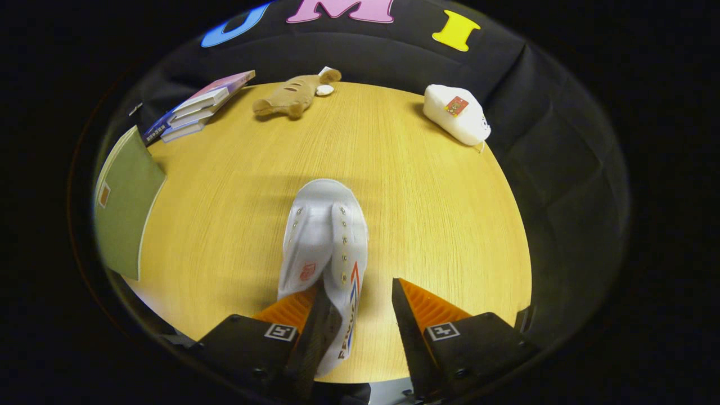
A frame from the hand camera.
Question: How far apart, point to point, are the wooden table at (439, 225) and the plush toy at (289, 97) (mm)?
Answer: approx. 391 millimeters

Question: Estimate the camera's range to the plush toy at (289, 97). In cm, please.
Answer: approx. 28.8 centimeters

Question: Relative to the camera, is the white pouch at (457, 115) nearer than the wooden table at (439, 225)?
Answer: no

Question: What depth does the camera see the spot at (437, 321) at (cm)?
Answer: approx. 7.7 centimeters

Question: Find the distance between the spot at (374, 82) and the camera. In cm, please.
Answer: approx. 50.8 centimeters

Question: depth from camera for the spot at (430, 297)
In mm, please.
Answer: approx. 107 millimeters

